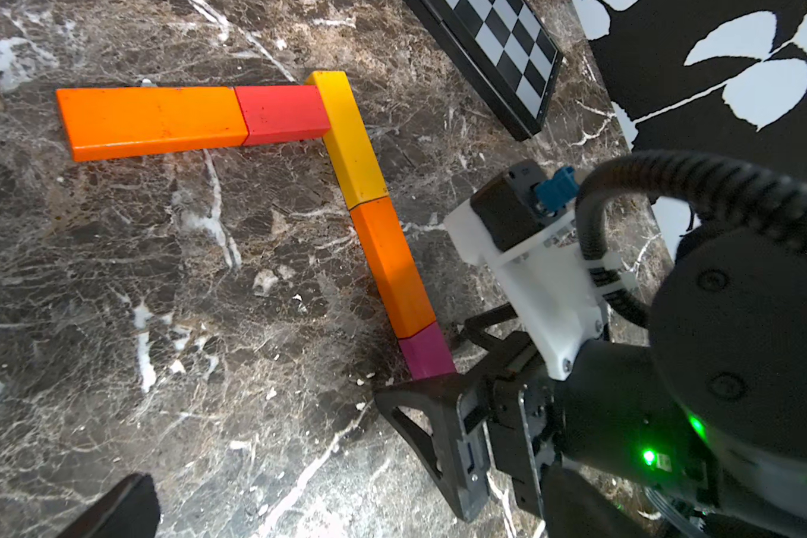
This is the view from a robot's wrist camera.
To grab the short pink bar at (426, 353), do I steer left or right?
Right, as far as I can tell.

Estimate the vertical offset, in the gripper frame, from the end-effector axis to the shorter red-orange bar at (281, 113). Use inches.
Move 2.1 in up.

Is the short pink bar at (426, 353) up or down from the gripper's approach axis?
In the gripper frame, the vertical direction toward the short pink bar at (426, 353) is down.

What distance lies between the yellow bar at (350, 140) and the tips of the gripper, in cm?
22.3 cm away.

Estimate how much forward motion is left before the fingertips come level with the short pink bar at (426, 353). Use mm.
153 mm along the approach axis.

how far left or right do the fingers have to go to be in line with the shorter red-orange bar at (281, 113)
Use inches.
That's 1.5 in left.

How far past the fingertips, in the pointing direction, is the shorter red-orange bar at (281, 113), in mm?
Close to 201 mm.

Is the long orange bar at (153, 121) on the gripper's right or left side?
Confirmed: left.

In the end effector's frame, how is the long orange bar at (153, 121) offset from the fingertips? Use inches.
It's 3.9 in left, 2.2 in up and 6.0 in forward.

